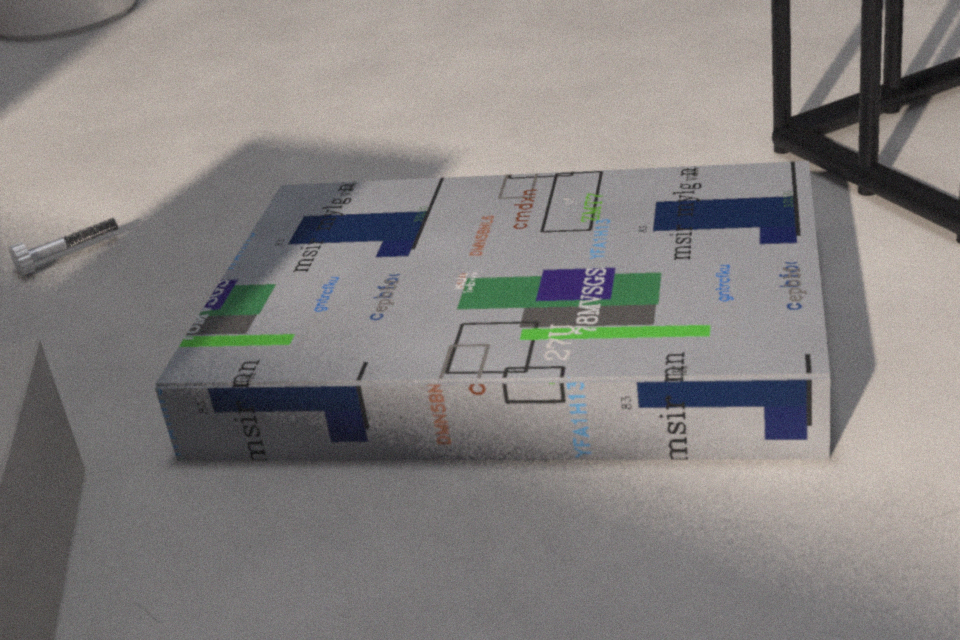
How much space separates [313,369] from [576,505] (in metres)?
0.078

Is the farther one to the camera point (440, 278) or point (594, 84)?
point (594, 84)

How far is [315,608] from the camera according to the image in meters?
0.314

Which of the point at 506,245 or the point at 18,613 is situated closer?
the point at 18,613

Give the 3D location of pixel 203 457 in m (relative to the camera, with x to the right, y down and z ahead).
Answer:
(-0.076, 0.038, 0.370)

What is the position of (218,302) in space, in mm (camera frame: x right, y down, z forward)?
(-76, -5, 394)

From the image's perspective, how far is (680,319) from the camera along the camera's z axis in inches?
13.92

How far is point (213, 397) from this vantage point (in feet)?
1.174

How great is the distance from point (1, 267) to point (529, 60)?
0.245 meters

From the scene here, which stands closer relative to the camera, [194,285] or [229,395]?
[229,395]

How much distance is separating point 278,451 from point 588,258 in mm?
104

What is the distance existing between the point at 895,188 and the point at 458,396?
0.582ft

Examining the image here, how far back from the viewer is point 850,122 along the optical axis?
1.626 feet

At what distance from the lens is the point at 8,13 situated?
713mm

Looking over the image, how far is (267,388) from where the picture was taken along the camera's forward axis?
1.159 ft

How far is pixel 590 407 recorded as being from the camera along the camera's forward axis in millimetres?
340

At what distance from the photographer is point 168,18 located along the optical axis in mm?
724
